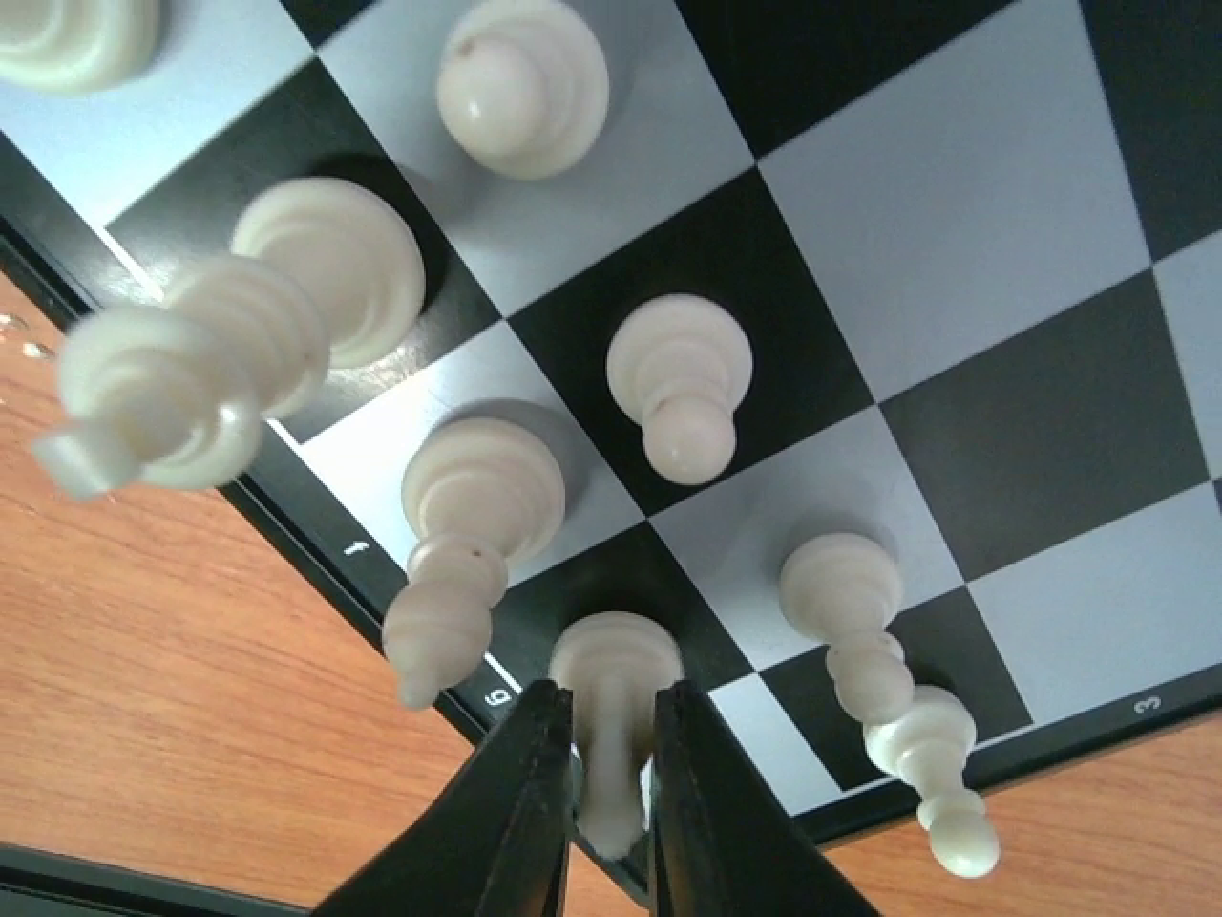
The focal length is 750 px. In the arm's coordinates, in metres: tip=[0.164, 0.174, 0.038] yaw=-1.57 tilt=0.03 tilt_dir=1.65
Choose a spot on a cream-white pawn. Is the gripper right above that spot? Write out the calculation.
Cream-white pawn: pixel (617, 658)
Where the gripper would land: (621, 709)
Gap right in the picture ≈ 0.000 m
Gap up in the picture ≈ 0.005 m
Picture right, in the arm's axes = (cos(yaw), sin(yaw)) = (cos(-1.57), sin(-1.57)) = (0.001, -1.000)
Picture up, in the arm's axes = (-sin(yaw), cos(yaw)) = (1.000, 0.001)
Move = gap right · picture right + gap up · picture up = 0.000 · (0.001, -1.000) + 0.005 · (1.000, 0.001) = (0.005, 0.000) m
Target = tip + move = (0.164, 0.174) + (0.005, 0.000) = (0.169, 0.174) m
Length of the move = √(0.005² + 0.000²) = 0.005 m
Lined up (within 0.02 m)? 0.005 < 0.02, so yes
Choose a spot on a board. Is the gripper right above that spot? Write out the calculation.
Board: pixel (948, 209)
Where the gripper would land: (621, 709)
Gap right in the picture ≈ 0.034 m
Gap up in the picture ≈ 0.060 m
Picture right, in the arm's axes = (cos(yaw), sin(yaw)) = (cos(-1.57), sin(-1.57)) = (0.001, -1.000)
Picture up, in the arm's axes = (-sin(yaw), cos(yaw)) = (1.000, 0.001)
Move = gap right · picture right + gap up · picture up = 0.034 · (0.001, -1.000) + 0.060 · (1.000, 0.001) = (0.060, -0.034) m
Target = tip + move = (0.164, 0.174) + (0.060, -0.034) = (0.224, 0.140) m
Length of the move = √(0.060² + (-0.034)²) = 0.069 m
Lined up (within 0.02 m)? 0.069 ≥ 0.02, so no
